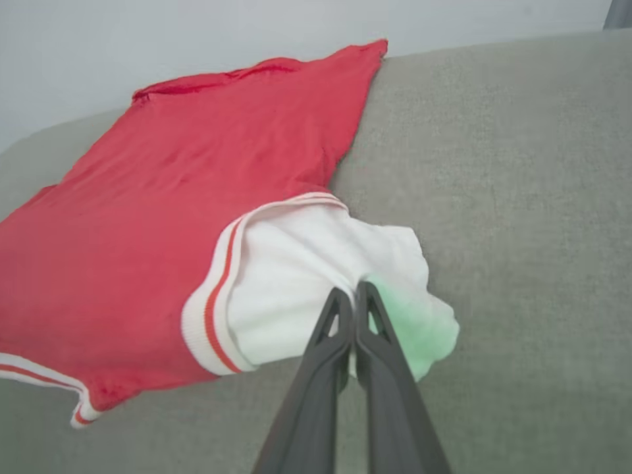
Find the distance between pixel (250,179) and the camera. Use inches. 11
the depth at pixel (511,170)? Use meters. 0.22
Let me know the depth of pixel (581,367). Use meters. 0.15
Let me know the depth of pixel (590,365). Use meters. 0.15
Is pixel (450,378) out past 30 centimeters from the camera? no
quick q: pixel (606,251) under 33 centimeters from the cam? yes
